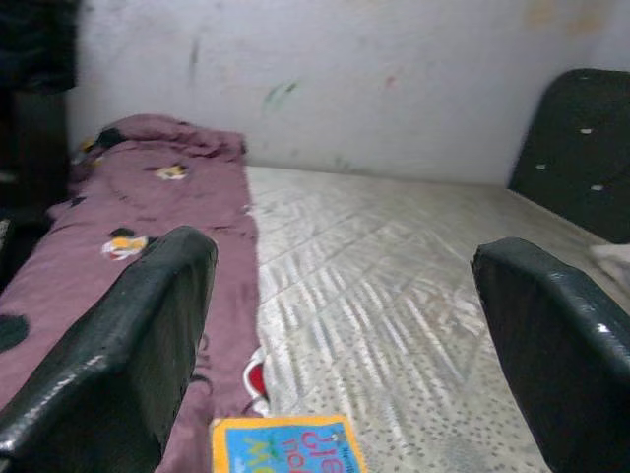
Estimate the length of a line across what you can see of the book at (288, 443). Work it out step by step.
True size ≈ 18.2 cm
Endpoints: (212, 443), (357, 443)
Size in pixels = 357 - 212 = 145 px
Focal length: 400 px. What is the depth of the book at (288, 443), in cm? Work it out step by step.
Distance = focal length × true size / size in pixels = 400 × 18.2 / 145 = 50.2 cm
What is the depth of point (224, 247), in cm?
86.9
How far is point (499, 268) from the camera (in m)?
0.09
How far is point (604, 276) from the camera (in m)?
1.15
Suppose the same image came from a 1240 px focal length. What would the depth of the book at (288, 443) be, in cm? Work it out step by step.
Distance = focal length × true size / size in pixels = 1240 × 18.2 / 145 = 155.6 cm
